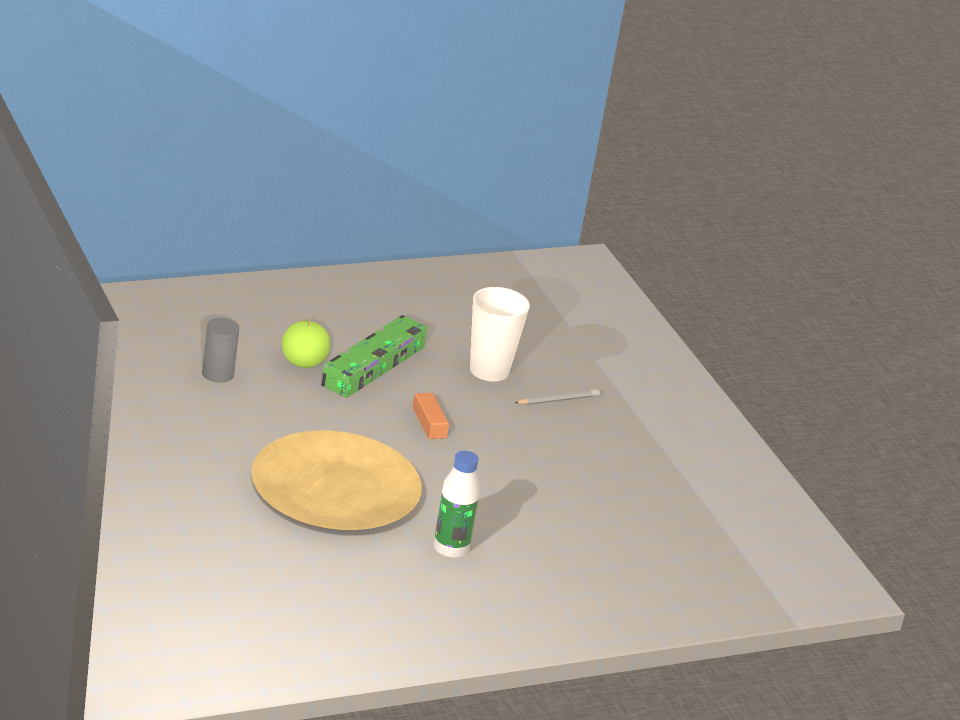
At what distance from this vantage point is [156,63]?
12.526 ft

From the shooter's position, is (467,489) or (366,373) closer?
(467,489)

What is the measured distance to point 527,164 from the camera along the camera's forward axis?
4.164 metres

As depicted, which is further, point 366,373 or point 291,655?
point 366,373

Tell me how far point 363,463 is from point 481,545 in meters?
0.213

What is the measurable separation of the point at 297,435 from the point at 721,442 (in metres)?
0.600

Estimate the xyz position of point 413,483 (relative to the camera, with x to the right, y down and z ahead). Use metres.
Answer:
(-0.086, 0.161, 3.528)

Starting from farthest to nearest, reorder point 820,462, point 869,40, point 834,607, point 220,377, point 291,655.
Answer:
1. point 869,40
2. point 820,462
3. point 220,377
4. point 834,607
5. point 291,655

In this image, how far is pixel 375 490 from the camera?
3525 mm

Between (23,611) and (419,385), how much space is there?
0.794 meters

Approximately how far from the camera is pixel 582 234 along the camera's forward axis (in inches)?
216.70

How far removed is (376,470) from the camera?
3.559m

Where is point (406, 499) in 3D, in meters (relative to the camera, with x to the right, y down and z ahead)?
(-0.095, 0.180, 3.499)

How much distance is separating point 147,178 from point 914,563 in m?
1.576

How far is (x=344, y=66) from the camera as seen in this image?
12.927 feet

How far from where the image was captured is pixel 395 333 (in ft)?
12.458

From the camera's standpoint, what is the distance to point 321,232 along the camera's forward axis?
13.406ft

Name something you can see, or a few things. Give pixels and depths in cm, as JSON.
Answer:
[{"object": "cylinder", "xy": [220, 350], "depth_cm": 366.6}, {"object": "pencil", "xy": [560, 397], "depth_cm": 377.4}]
